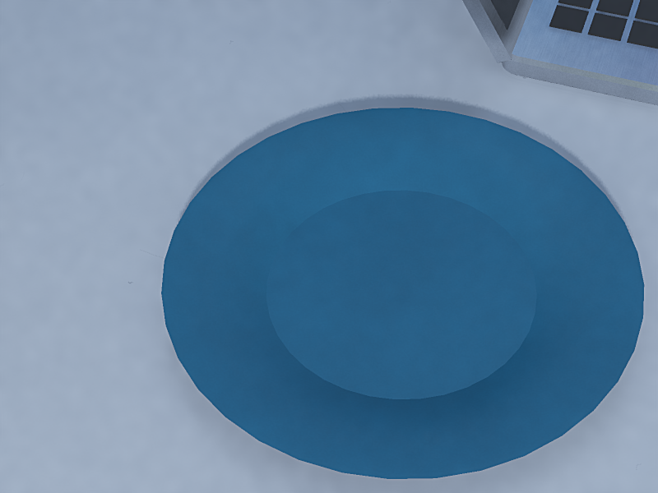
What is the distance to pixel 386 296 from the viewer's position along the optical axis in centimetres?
58.6

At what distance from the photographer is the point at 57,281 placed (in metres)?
0.60

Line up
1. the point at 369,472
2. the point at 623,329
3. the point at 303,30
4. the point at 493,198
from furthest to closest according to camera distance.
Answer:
the point at 303,30, the point at 493,198, the point at 623,329, the point at 369,472

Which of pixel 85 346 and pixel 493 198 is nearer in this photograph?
pixel 85 346

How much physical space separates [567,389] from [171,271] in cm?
16.9

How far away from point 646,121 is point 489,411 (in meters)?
0.19

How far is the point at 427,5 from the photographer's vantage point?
2.347 feet

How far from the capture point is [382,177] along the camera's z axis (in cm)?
62.8

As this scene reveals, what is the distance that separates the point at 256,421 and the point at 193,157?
15.9 cm

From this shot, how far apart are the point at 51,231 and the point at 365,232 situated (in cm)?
13.8

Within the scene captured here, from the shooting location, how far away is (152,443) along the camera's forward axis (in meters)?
0.55

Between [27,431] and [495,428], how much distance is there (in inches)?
7.15

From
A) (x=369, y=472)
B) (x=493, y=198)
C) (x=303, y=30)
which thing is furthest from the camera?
(x=303, y=30)

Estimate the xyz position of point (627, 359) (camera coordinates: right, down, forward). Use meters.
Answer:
(0.116, 0.044, 0.550)

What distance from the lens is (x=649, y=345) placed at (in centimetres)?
57.2

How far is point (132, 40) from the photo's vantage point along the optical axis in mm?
702

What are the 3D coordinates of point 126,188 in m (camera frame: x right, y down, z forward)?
(-0.091, -0.026, 0.635)

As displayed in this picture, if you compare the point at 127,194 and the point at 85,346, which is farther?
the point at 127,194

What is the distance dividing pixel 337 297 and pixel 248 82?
0.471 ft

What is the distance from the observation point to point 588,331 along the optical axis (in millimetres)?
562

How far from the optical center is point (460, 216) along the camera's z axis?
61.4cm

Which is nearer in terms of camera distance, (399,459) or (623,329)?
(399,459)

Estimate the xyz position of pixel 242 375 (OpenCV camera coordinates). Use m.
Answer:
(-0.034, 0.051, 0.551)
